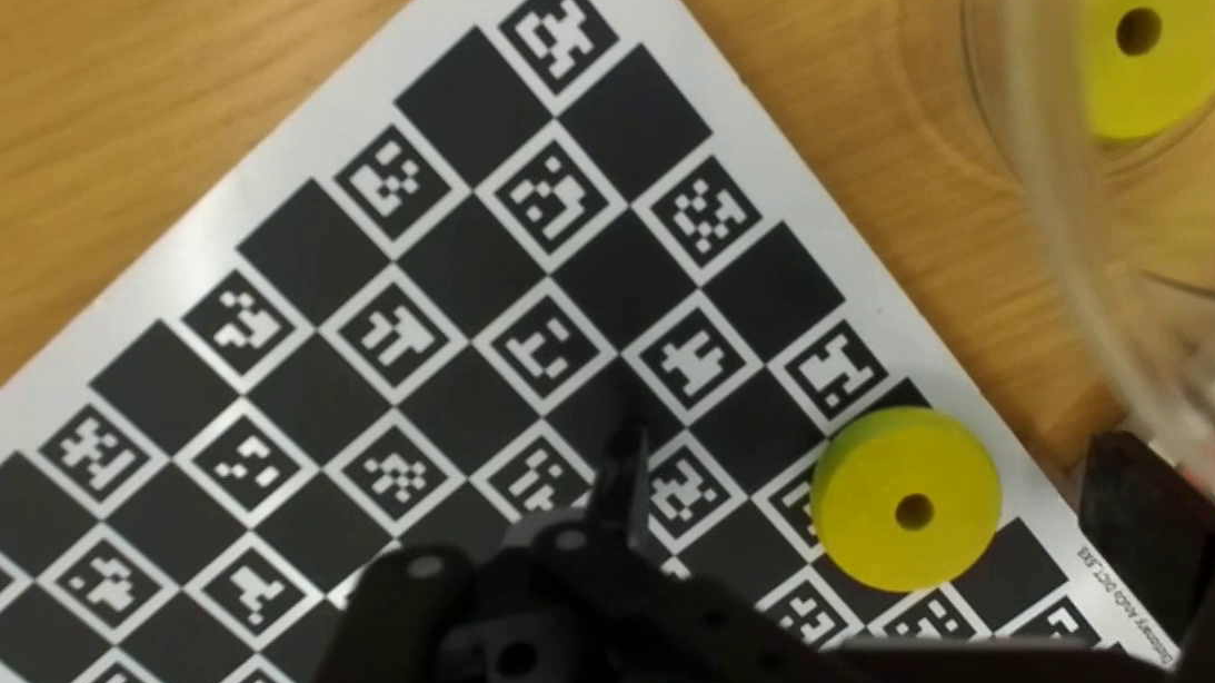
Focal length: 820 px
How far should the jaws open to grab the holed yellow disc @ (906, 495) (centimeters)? 3.6
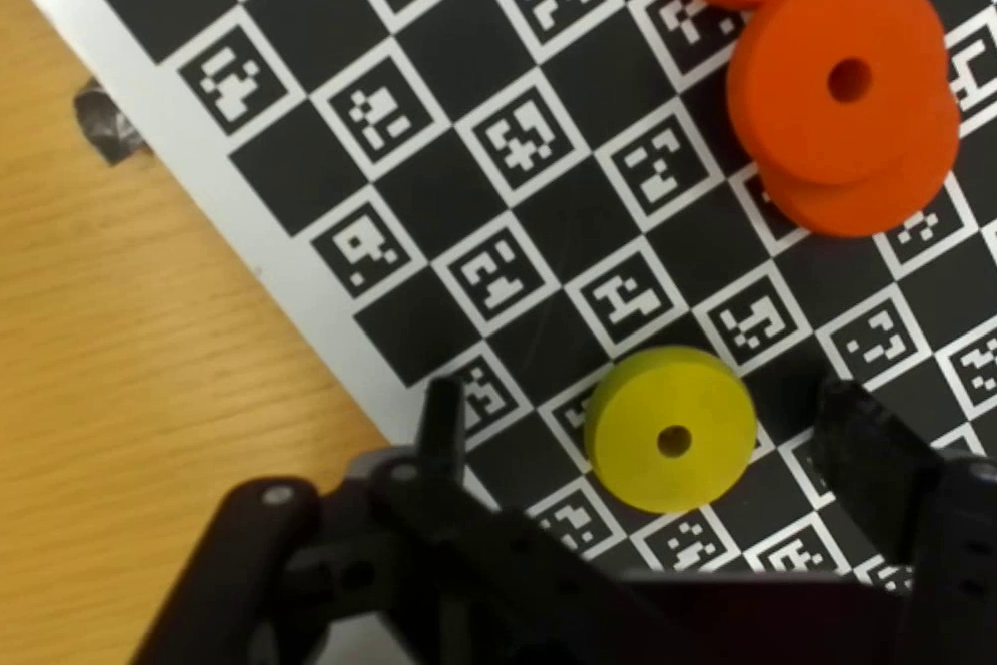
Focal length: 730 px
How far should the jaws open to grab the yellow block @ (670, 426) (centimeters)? 3.6
